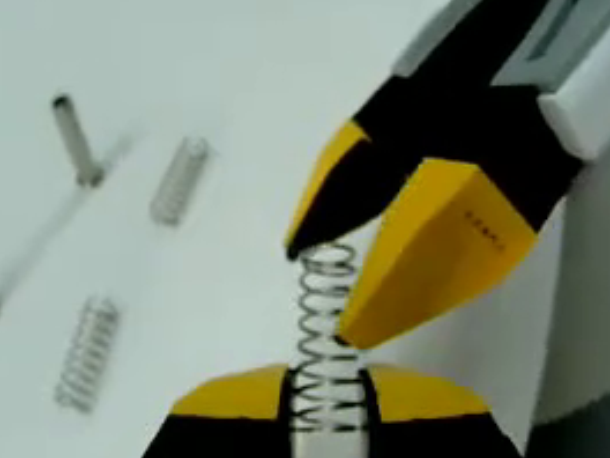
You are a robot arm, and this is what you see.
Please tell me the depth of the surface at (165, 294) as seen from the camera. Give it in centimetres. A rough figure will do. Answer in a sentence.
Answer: Along the camera's viewing axis, the surface at (165, 294) is 22 cm out.
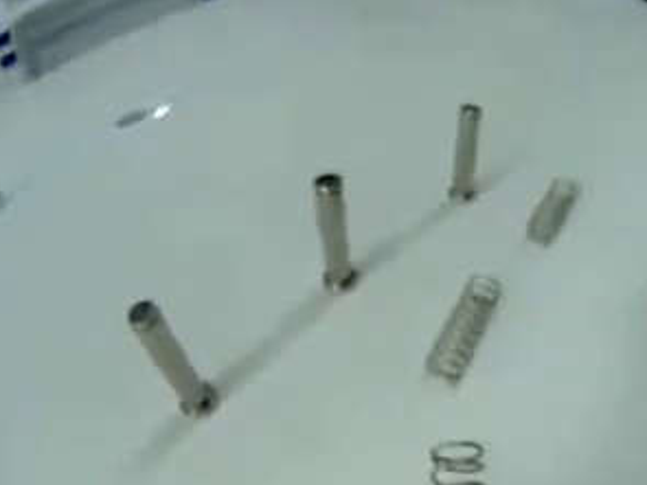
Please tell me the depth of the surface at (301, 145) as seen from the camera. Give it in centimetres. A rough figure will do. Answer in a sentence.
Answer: Along the camera's viewing axis, the surface at (301, 145) is 34 cm out.
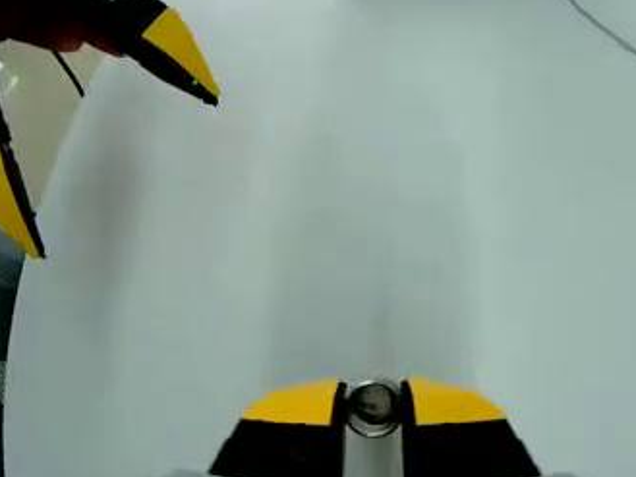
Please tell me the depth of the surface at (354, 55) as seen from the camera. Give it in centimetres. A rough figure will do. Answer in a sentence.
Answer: Along the camera's viewing axis, the surface at (354, 55) is 24 cm out.
